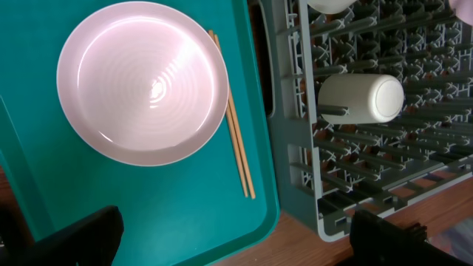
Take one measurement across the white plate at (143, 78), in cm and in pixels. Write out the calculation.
Real size ≈ 18.6 cm
Edges: (57, 83), (228, 83)
Size in the image = 228 − 57 = 171 px
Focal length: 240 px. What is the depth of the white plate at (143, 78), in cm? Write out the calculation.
Depth = focal length × real size ÷ size in the image = 240 × 18.6 ÷ 171 = 26.1 cm
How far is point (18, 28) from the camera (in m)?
0.242
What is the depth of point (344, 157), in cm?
42.4
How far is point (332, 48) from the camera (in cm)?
37.3
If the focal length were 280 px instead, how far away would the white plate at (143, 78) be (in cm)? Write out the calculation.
Depth = focal length × real size ÷ size in the image = 280 × 18.6 ÷ 171 = 30.5 cm
